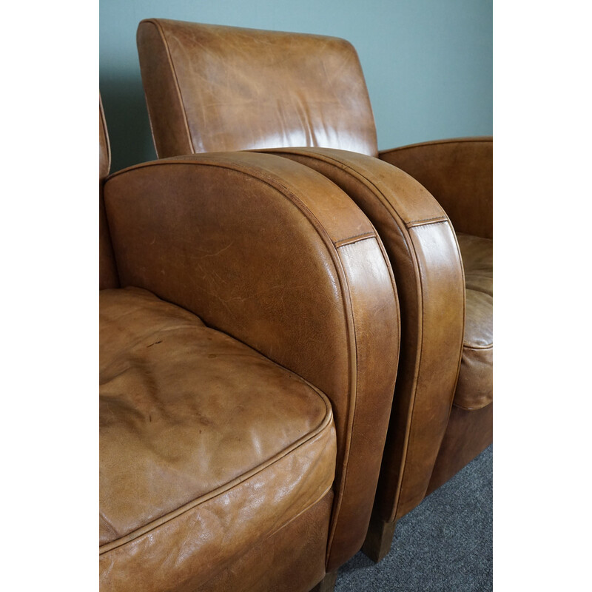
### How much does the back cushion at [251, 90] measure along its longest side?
About 0.54 metres.

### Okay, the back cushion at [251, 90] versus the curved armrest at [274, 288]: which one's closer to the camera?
The curved armrest is closer to the camera.

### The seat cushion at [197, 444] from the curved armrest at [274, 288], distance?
It comes to 0.29 metres.

